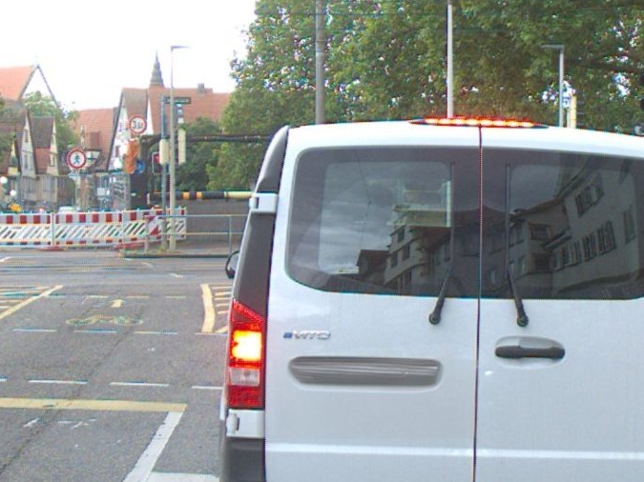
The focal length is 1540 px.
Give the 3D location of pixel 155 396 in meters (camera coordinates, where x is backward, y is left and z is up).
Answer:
(-12.55, 1.35, -1.20)

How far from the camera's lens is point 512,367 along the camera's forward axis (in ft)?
17.7

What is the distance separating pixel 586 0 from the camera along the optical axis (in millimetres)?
43242

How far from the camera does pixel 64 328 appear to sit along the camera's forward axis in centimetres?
1846

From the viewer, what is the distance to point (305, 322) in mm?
5425

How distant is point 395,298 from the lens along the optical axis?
545 centimetres

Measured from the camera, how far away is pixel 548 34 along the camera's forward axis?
41.9m

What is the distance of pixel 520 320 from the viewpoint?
542 centimetres

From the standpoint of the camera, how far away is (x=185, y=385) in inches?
529

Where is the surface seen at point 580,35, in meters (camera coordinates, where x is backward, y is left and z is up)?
(-42.89, -7.26, 5.50)

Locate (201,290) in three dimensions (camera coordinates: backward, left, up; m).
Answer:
(-25.70, 1.99, -0.78)

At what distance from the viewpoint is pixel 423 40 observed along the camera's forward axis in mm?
45112
